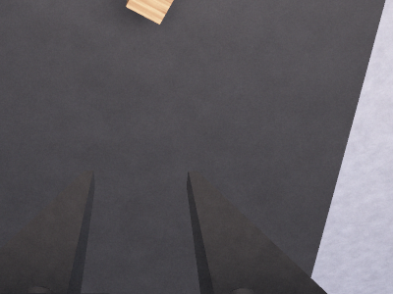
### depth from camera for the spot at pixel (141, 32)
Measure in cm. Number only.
39.5

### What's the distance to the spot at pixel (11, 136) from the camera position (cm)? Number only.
46.3

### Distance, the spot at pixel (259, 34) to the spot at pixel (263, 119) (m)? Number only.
0.132

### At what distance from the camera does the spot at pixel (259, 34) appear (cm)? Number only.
42.1

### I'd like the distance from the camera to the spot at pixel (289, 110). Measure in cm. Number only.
50.1

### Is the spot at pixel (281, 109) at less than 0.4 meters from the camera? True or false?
False.

